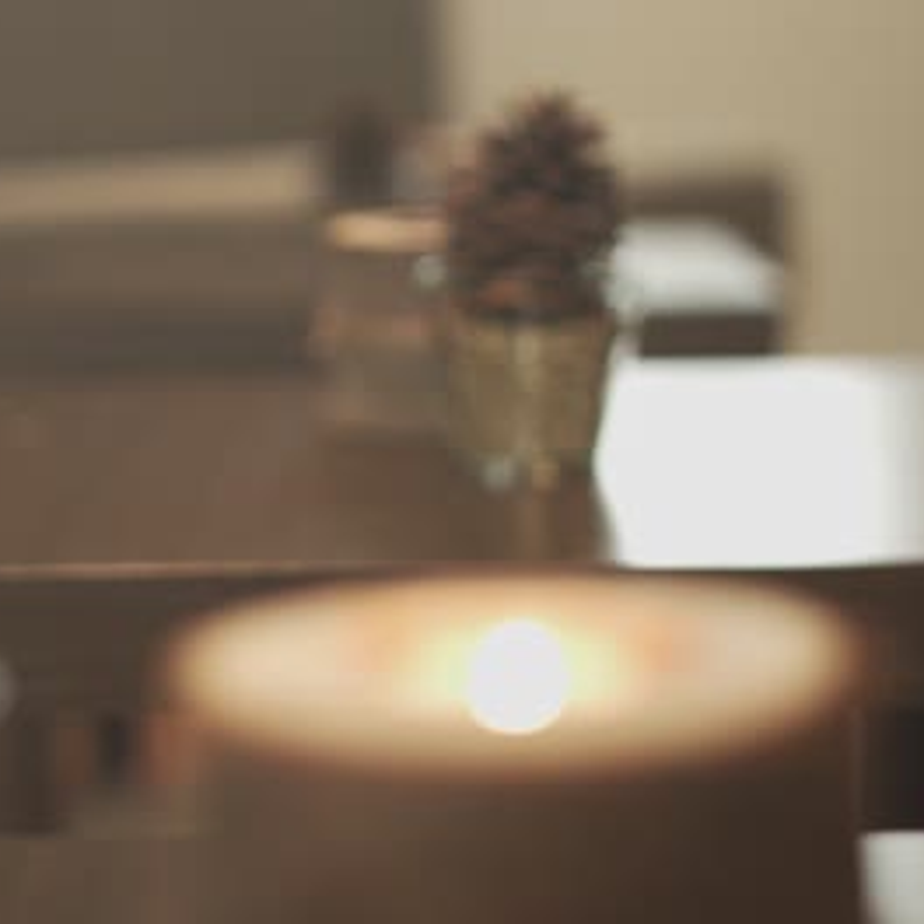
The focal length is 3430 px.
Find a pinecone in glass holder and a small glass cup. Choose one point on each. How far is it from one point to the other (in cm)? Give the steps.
Pinecone in glass holder: at (530, 295), depth ≈ 111.5 cm
Small glass cup: at (383, 320), depth ≈ 121.7 cm
Difference across the image ≈ 4.1 cm
Depth difference = 121.7 - 111.5 = 10.2 cm
Distance = √(difference across the image² + depth difference²) = √(4.1² + 10.2²) = 11.0 cm
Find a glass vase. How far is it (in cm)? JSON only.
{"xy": [530, 393], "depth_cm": 111.5}
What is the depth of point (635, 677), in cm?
67.7
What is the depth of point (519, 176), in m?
1.115
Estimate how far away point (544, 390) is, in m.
1.114
